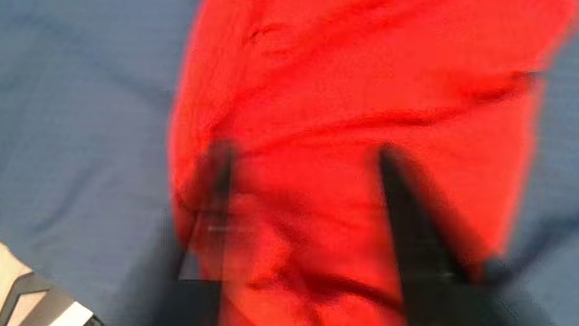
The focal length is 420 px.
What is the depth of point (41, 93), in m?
0.237
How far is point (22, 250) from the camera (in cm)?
26.3
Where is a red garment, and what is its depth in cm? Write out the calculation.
Position in the image: (383, 24)
Endpoints: (179, 92), (529, 157)
Span in pixels = √((529 - 179)² + (157 - 92)²) = 356 px
Actual span ≈ 15.6 cm
Distance = focal length × actual span / span in pixels = 420 × 15.6 / 356 = 18.4 cm
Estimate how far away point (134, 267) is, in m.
0.254
